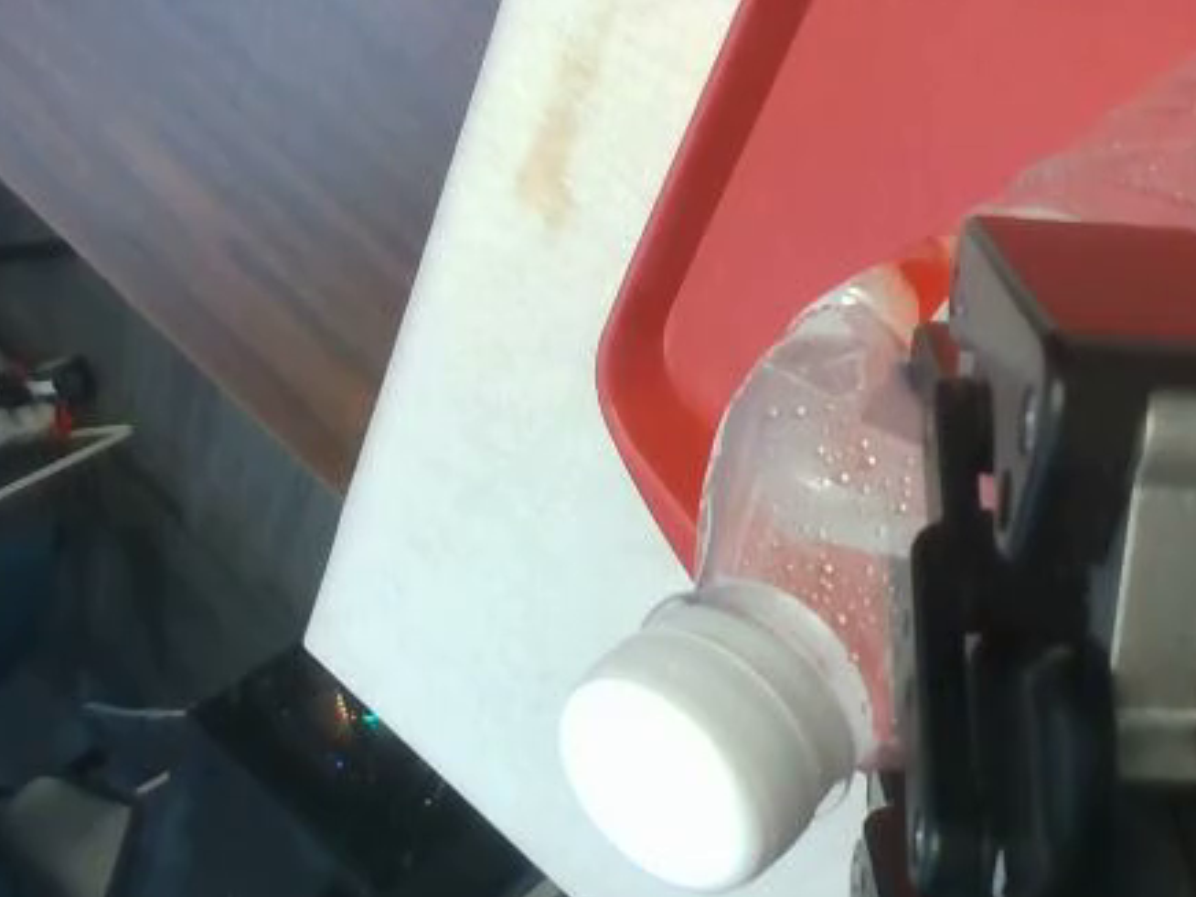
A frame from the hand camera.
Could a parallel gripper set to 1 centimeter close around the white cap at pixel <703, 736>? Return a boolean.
false
